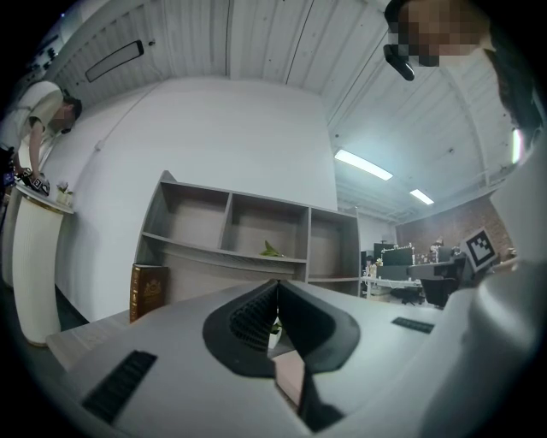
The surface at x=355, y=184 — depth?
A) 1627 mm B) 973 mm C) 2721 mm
C
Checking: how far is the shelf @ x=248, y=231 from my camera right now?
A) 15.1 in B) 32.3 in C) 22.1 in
C
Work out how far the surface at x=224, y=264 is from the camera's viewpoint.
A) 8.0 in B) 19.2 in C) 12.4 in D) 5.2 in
B
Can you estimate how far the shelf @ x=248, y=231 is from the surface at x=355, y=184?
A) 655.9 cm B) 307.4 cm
B
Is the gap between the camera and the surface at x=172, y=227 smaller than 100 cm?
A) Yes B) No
A
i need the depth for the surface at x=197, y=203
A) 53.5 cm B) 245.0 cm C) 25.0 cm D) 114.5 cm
A
